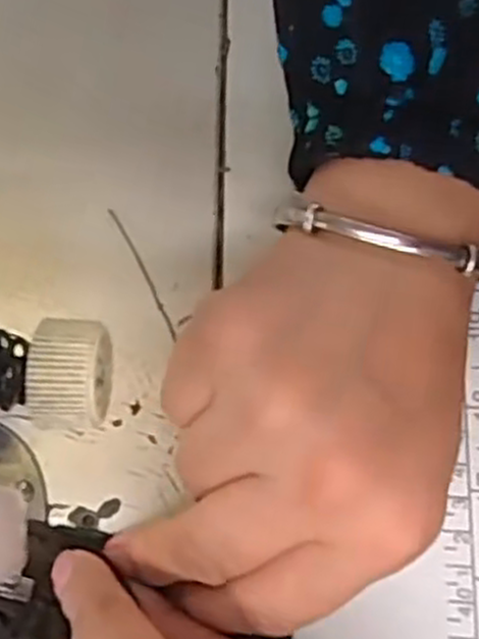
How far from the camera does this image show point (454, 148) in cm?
21.9

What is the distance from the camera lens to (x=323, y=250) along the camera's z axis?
0.22 meters

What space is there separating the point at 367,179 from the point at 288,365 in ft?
0.20

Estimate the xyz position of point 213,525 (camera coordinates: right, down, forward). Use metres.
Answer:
(-0.007, 0.053, 0.213)

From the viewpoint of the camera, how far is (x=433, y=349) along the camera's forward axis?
0.21 metres

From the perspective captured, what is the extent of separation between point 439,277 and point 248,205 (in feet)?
0.28

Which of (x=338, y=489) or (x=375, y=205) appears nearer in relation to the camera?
(x=338, y=489)

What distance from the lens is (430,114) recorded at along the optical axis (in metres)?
0.22

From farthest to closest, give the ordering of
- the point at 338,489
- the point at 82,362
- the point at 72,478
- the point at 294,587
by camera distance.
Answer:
1. the point at 72,478
2. the point at 294,587
3. the point at 338,489
4. the point at 82,362

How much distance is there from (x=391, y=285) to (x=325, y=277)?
0.057 feet

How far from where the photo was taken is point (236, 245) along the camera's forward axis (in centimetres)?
28.1

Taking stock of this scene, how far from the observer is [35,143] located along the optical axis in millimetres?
286

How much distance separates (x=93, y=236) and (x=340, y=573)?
14.0 centimetres

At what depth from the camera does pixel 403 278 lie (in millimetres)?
215

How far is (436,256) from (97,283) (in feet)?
0.39

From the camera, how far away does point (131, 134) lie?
0.954ft

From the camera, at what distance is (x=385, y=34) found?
0.22m

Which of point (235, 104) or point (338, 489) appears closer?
point (338, 489)

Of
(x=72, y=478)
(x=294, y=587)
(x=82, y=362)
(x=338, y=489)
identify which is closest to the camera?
(x=82, y=362)

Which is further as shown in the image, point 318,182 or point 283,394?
point 318,182

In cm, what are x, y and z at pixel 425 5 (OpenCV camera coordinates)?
(4.9, -8.3, 21.0)

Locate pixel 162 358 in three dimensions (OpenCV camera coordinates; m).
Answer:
(-0.026, 0.013, 0.272)

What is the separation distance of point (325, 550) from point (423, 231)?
88mm
